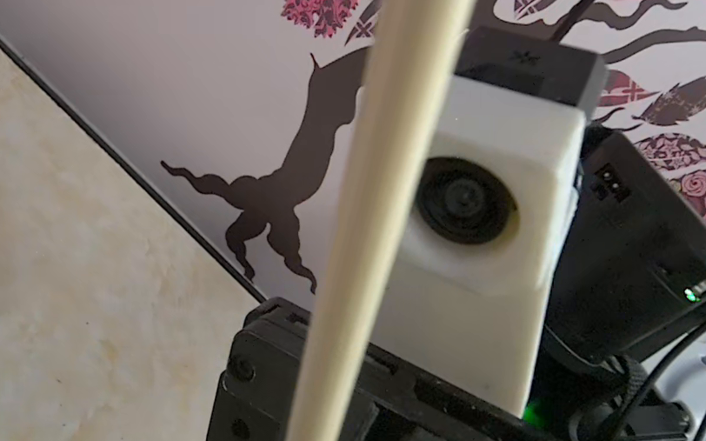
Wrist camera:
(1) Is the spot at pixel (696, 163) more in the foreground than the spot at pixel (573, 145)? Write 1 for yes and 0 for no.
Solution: 0
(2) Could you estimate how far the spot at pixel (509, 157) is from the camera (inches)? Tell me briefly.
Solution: That's 4.3 inches.
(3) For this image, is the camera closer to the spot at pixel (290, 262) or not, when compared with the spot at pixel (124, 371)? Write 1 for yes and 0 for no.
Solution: 0
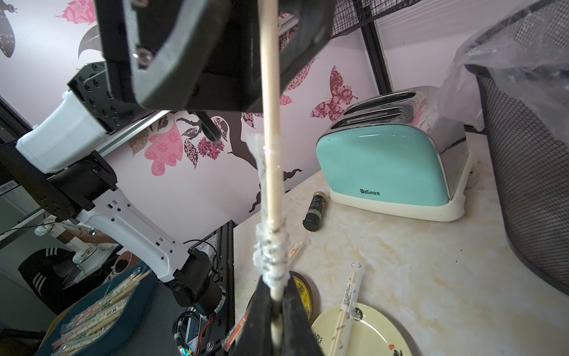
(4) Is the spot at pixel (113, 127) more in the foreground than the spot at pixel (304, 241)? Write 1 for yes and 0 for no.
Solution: 1
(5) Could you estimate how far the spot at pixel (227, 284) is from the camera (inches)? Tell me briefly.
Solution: That's 20.3 inches.
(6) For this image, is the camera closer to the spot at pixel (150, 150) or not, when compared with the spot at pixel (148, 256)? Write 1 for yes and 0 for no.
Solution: 0
